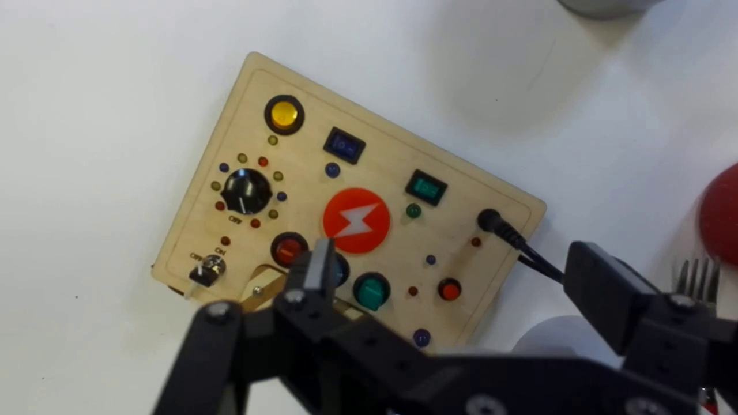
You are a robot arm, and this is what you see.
The real-world width of the black dial is close to 2.6 centimetres.
Looking through the camera, the black plug is about 24.0 centimetres away.
The estimated depth of the wooden board from the camera is 24.4 centimetres.
The segment joining the black plug at pixel (x=490, y=221) and the black dial at pixel (x=247, y=191) has a length of 13.9 centimetres.
